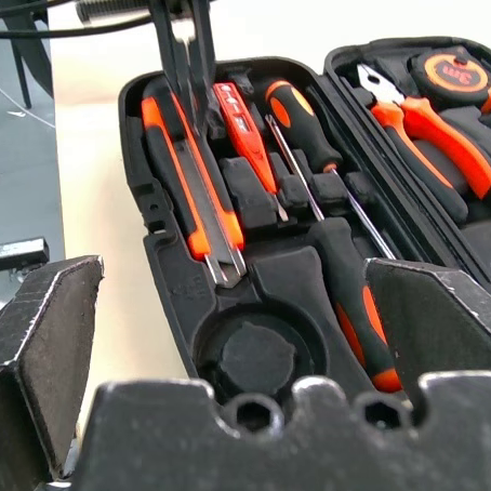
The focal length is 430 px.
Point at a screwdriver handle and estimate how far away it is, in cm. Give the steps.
Location: (301, 127)
Endpoints: (285, 136), (316, 117)
Size in pixels = √((316 − 285)² + (136 − 117)²) = 36 px
Actual size ≈ 2.2 cm
Depth = focal length × actual size / size in pixels = 430 × 2.2 / 36 = 26.3 cm
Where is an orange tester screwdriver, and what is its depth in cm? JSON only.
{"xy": [243, 132], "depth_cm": 27.0}
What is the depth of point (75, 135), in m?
0.298
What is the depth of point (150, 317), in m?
0.221
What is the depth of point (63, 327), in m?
0.073
